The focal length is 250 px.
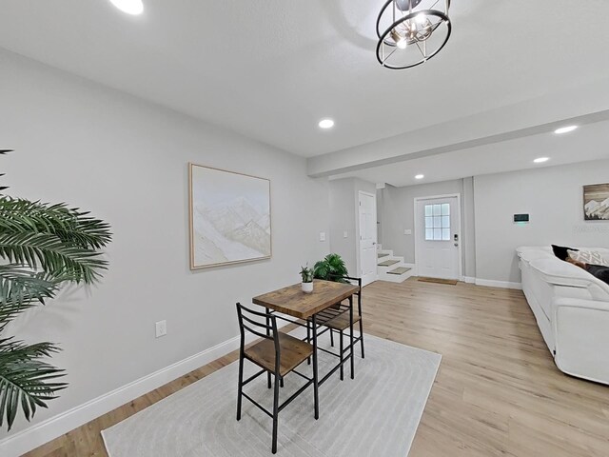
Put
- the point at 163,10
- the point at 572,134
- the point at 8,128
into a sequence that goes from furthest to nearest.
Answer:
the point at 572,134 > the point at 8,128 > the point at 163,10

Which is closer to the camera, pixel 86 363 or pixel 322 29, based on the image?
pixel 322 29

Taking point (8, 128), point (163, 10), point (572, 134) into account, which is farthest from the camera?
point (572, 134)

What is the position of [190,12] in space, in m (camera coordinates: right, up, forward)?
(-0.57, 1.08, 1.23)

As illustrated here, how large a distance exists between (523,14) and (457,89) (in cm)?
65

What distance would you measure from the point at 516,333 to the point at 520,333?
0.13ft

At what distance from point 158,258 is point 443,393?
2.58m

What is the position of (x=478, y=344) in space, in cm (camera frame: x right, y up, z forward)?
(192, -128, 271)

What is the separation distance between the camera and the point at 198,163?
2367 mm

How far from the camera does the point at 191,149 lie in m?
2.32

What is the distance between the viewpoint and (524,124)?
211 cm

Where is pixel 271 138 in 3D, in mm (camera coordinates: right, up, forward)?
(-386, 1056, 2879)

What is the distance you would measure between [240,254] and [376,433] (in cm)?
192

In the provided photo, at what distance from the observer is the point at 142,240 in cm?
199

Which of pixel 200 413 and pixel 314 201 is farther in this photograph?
pixel 314 201

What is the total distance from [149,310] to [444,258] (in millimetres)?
6012

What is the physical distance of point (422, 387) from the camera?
6.63 ft

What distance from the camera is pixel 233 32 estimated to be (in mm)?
1355

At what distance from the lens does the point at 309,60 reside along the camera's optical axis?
1.58m

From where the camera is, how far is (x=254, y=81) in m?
1.79

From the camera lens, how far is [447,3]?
97 cm

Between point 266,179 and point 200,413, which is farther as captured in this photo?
point 266,179

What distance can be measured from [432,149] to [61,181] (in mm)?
3208
